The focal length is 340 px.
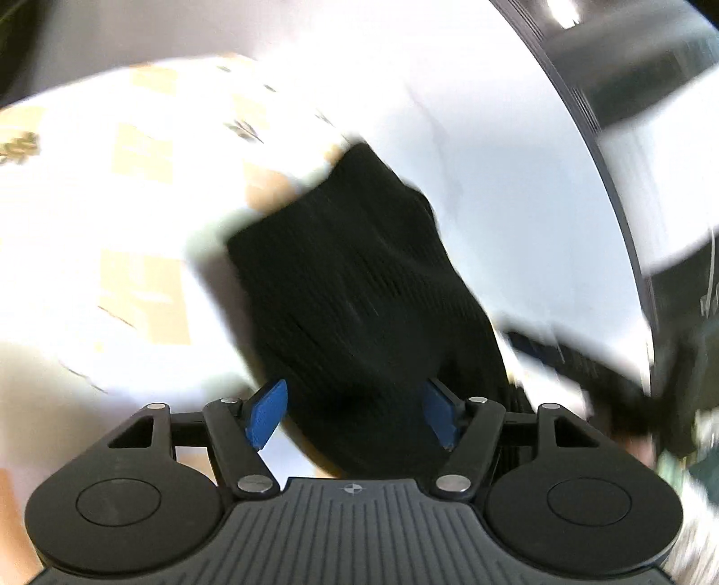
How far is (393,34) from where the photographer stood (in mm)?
309

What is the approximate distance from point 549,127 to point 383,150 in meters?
0.227

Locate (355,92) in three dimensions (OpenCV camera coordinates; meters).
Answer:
(-0.006, -0.271, 0.368)

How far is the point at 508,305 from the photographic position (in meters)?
0.519

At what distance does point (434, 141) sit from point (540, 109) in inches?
5.97

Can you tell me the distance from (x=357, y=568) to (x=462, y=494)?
27mm

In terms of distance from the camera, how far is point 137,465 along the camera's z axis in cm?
5.7

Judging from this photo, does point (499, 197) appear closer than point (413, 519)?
No

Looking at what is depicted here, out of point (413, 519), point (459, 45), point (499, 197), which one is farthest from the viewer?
point (499, 197)

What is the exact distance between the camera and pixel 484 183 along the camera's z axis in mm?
409

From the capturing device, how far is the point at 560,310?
50.1cm

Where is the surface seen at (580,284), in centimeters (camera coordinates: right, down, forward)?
(36.3, -3.1, 46.2)

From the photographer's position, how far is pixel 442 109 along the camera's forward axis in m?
0.361

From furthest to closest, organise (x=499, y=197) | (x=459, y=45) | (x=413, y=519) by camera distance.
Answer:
(x=499, y=197)
(x=459, y=45)
(x=413, y=519)

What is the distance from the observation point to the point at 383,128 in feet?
1.287

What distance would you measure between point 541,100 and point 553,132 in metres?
0.046

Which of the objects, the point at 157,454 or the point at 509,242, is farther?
the point at 509,242

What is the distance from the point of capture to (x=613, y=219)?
1.263 feet

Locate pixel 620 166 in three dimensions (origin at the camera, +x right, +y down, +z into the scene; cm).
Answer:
(45.6, -23.9, 41.3)

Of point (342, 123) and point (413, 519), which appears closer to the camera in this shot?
point (413, 519)

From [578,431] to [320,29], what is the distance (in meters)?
0.468

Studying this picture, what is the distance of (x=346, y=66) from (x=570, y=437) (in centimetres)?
44.1

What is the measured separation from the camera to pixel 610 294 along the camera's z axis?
45.5 cm
